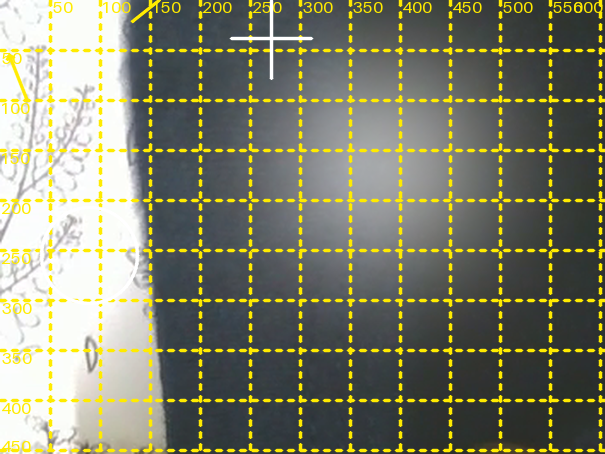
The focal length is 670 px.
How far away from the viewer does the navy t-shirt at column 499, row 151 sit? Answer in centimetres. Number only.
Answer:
7.8
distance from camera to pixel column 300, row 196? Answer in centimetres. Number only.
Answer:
7.7
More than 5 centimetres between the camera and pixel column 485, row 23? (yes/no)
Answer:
yes
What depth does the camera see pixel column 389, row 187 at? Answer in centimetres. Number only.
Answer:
7.7
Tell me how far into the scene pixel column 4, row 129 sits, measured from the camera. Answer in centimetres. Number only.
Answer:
7.8
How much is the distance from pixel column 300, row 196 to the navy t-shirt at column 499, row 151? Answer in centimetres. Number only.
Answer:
2.4
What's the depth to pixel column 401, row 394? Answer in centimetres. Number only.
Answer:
8.2
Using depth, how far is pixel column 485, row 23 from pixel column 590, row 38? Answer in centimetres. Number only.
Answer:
1.3
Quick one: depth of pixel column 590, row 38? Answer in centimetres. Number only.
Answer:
7.4
